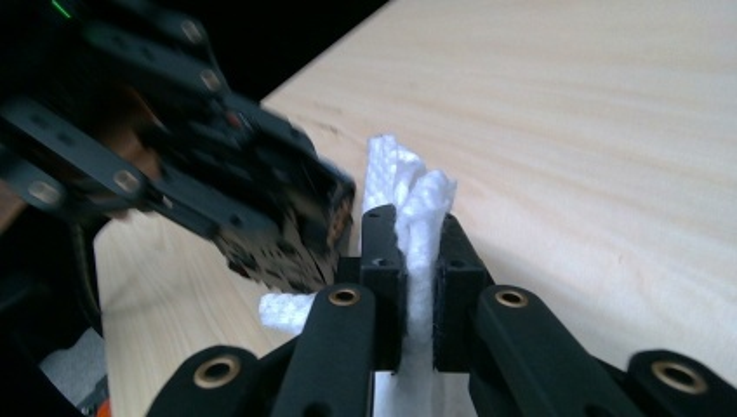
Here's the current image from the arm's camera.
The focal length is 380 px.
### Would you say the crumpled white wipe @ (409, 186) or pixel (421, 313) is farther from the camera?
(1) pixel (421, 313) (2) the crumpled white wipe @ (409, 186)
2

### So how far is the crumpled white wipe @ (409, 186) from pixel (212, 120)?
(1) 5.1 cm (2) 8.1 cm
2

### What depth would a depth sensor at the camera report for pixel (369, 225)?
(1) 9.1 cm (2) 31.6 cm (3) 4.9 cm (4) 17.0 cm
1

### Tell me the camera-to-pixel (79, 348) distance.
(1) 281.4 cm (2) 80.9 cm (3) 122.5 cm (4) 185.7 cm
3

